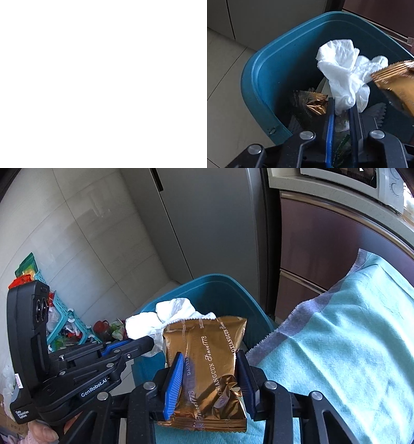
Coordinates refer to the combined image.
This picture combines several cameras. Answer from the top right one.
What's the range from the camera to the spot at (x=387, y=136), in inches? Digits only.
3.0
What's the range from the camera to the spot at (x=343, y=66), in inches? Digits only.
5.7
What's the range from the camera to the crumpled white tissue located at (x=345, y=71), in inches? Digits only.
5.2
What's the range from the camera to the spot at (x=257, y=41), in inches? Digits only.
34.8
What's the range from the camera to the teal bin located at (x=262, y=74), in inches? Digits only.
7.7
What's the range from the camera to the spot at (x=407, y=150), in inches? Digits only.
2.8
